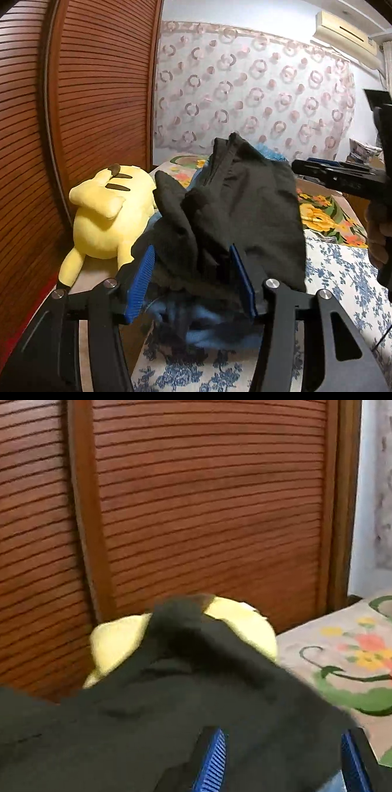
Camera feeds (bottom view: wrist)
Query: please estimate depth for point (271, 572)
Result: I'd estimate 45.1 inches.
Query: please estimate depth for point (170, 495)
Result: I'd estimate 34.4 inches.
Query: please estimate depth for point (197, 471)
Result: I'd estimate 35.3 inches.
